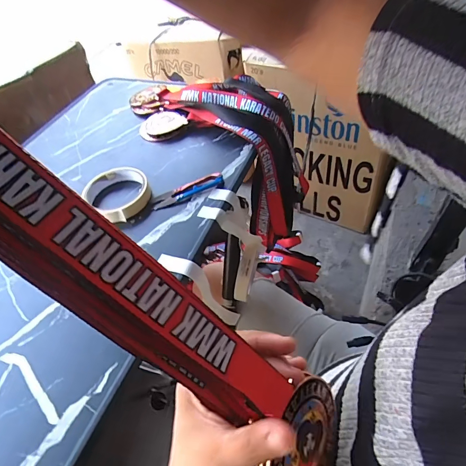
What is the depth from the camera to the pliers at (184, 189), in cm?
47.6
